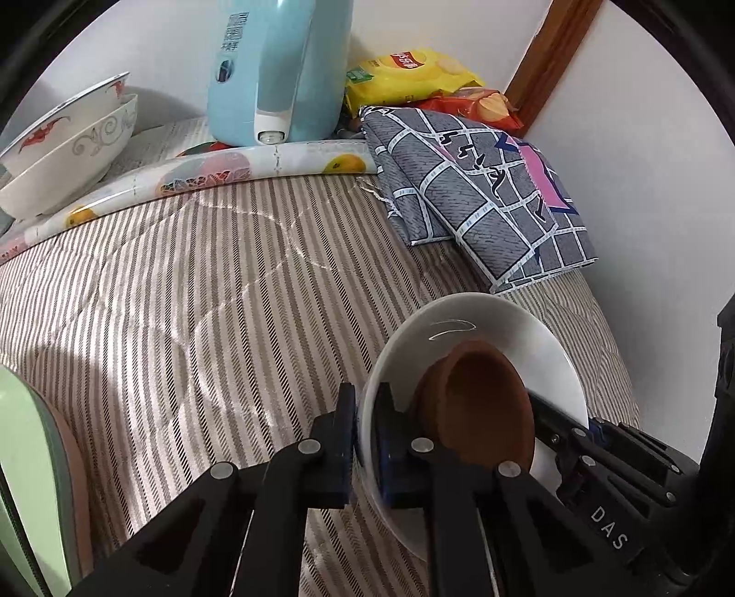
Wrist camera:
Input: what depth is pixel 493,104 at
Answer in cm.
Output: 23.1 centimeters.
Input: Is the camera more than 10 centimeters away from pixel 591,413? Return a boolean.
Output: True
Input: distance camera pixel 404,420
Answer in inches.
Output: 3.5 inches.
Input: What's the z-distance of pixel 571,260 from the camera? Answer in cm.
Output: 25.4 centimeters.
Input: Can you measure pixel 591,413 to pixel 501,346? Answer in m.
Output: 0.166 meters.
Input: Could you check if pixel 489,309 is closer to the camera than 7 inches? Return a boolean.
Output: True
